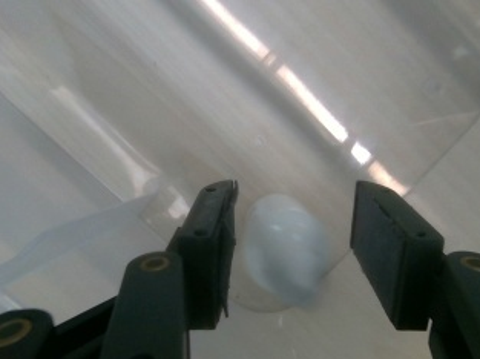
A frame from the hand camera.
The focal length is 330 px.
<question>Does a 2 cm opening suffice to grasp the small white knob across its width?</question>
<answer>no</answer>
